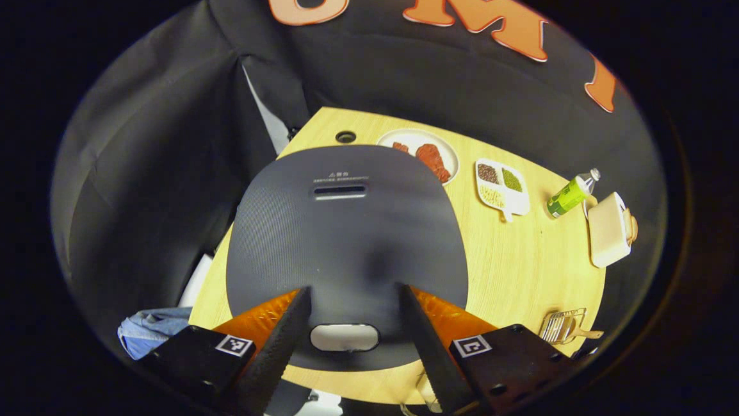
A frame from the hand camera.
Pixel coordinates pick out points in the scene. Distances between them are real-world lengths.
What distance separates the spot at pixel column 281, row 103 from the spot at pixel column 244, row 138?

I'd say 26.1cm.

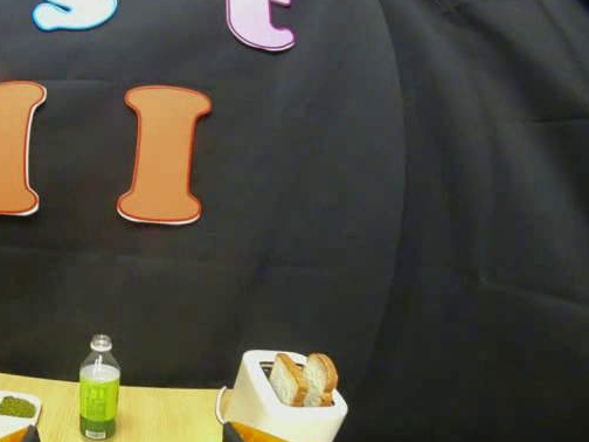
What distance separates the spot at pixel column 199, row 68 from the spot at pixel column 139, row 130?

I'd say 20.4cm.

